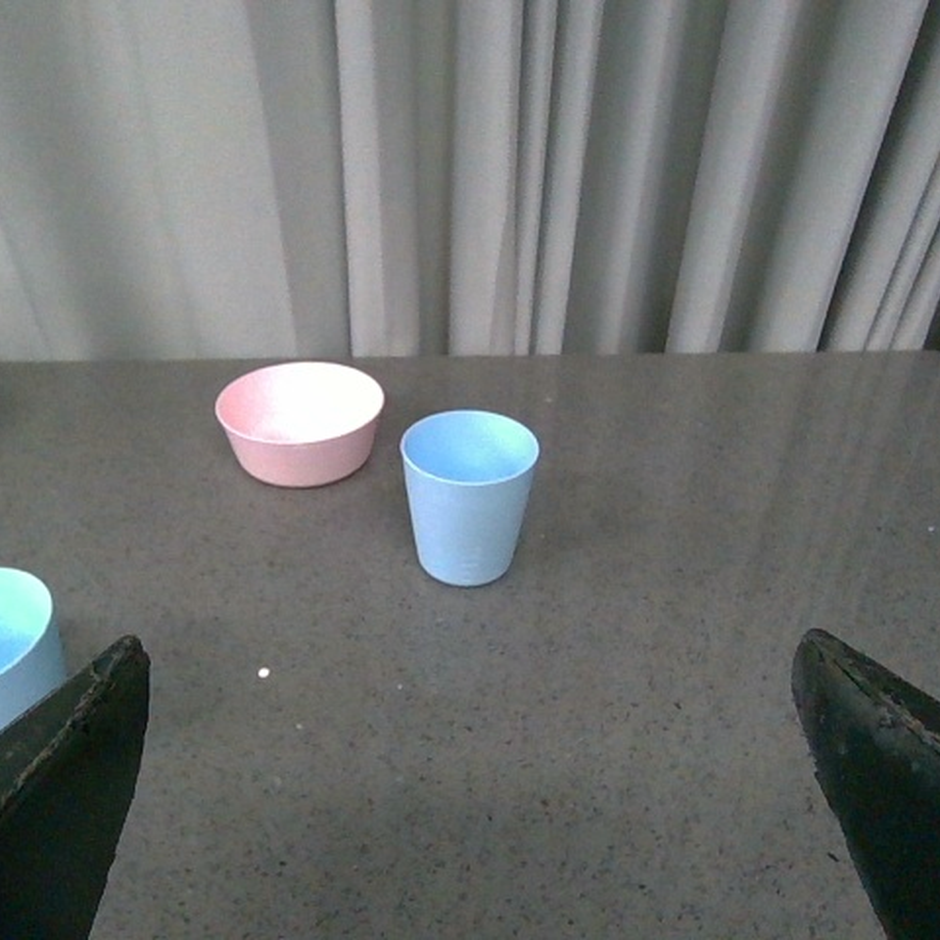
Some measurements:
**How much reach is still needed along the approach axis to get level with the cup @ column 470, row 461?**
340 millimeters

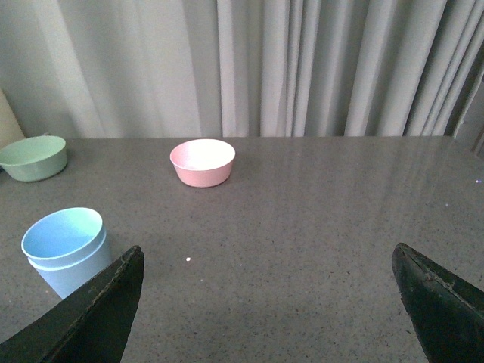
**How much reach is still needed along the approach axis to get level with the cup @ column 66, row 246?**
189 millimeters

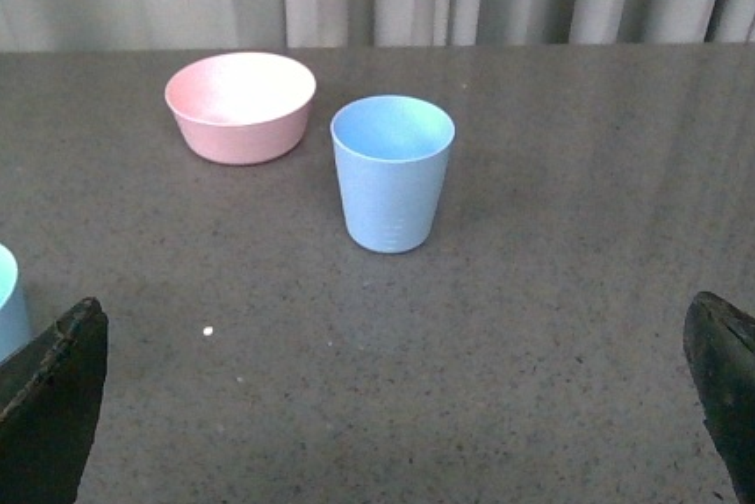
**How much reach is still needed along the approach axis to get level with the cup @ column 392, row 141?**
340 millimeters

